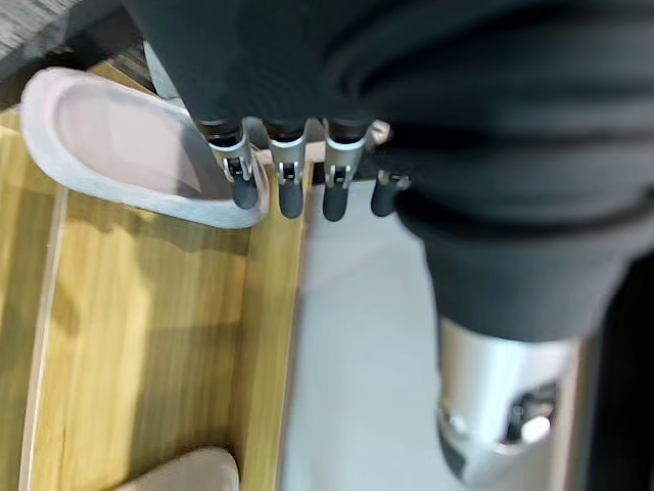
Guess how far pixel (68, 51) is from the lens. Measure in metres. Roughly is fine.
roughly 0.18 metres
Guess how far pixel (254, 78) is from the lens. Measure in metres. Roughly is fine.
roughly 0.07 metres
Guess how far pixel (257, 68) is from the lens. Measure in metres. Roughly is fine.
roughly 0.07 metres
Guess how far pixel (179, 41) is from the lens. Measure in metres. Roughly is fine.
roughly 0.06 metres
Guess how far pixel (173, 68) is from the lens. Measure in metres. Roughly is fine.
roughly 0.07 metres
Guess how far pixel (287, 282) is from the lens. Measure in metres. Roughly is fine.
roughly 0.37 metres
